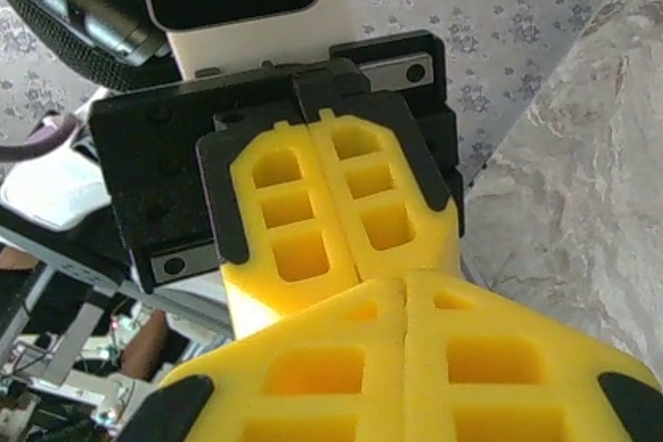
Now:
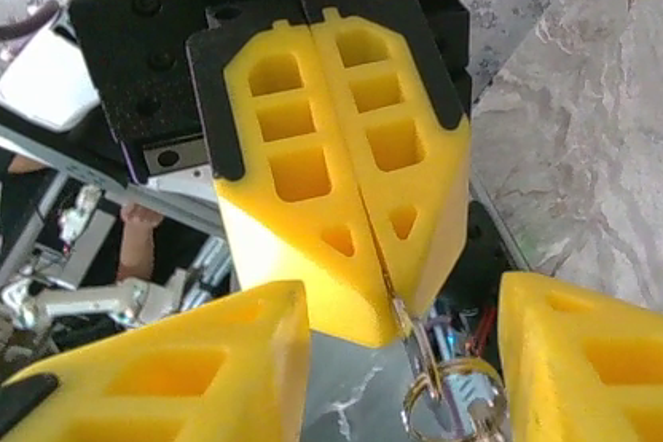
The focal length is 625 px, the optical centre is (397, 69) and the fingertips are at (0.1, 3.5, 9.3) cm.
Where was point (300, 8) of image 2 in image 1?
[298, 110]
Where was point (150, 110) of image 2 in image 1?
[159, 215]
